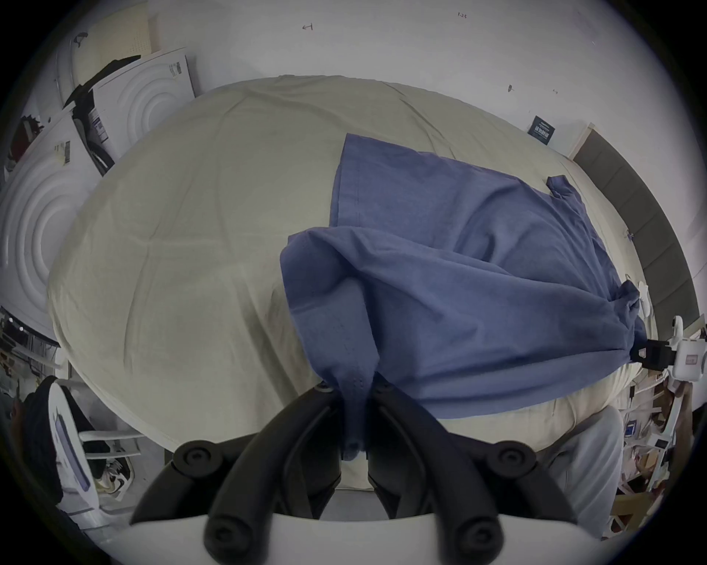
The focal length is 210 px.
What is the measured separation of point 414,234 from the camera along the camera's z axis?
18.3 cm

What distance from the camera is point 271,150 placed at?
0.234 meters

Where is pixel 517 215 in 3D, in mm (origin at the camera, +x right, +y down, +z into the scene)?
(213, -88, 209)

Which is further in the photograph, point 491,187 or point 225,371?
point 491,187

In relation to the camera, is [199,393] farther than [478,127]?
No

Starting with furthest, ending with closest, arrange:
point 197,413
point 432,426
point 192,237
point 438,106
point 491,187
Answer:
1. point 438,106
2. point 491,187
3. point 192,237
4. point 197,413
5. point 432,426

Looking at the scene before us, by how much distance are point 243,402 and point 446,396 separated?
14.0 centimetres

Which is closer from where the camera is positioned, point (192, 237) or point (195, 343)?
point (195, 343)

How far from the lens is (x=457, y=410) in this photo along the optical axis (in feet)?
0.409

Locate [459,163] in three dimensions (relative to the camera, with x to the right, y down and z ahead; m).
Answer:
(0.153, -0.175, 0.248)

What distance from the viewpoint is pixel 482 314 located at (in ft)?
0.487

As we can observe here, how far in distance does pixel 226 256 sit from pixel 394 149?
9.43 inches

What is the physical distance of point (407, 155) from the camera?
23.7 cm

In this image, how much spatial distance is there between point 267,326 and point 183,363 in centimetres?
7.8

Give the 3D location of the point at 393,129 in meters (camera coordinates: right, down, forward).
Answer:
(0.068, -0.264, 0.291)

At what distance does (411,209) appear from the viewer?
0.645 ft

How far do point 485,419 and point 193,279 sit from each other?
0.268 m

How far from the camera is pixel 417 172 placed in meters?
0.224

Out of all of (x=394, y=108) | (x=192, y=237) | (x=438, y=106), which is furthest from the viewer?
(x=438, y=106)

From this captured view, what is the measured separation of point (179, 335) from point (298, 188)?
7.06 inches

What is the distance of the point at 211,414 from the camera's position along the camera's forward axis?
0.105 metres

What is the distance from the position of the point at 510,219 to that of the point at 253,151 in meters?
0.351

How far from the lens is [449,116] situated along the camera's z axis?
0.391 meters
